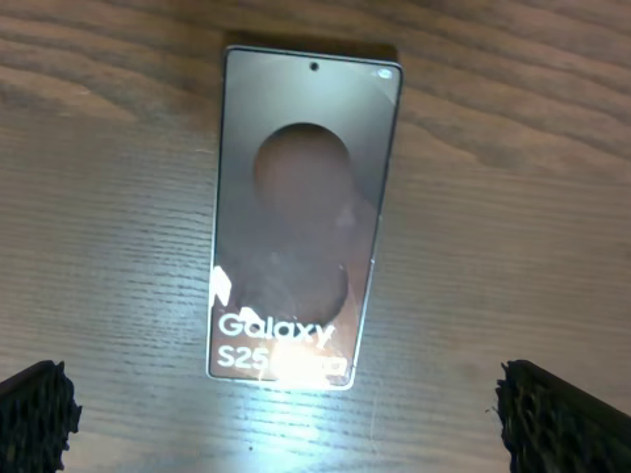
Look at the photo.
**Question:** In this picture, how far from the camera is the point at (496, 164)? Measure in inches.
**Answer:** 8.3 inches.

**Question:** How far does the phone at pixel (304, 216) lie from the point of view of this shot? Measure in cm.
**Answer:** 20.4 centimeters.

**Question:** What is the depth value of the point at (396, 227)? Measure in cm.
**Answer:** 21.5 centimeters.

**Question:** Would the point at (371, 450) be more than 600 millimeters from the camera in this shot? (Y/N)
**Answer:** N.

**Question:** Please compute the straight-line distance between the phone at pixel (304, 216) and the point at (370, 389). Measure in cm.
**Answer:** 10.9 centimeters.

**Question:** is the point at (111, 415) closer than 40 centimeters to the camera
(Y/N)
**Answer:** Y.

